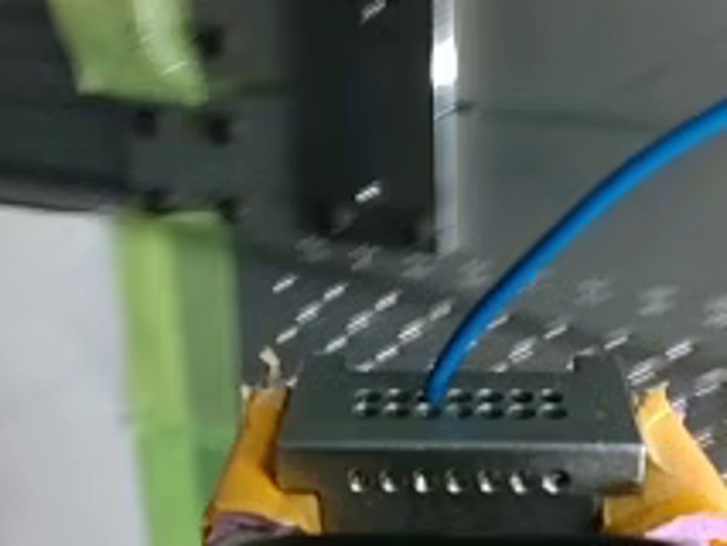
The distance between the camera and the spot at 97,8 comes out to 14.1 in.
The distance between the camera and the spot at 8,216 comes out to 16.4 in.
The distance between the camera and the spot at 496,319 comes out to 13.4 in.
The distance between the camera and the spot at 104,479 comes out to 17.5 in.
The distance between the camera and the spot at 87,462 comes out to 17.5 in.
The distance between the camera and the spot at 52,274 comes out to 16.4 in.
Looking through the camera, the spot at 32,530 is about 18.7 in away.
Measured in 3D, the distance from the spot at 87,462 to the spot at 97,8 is 7.5 in.
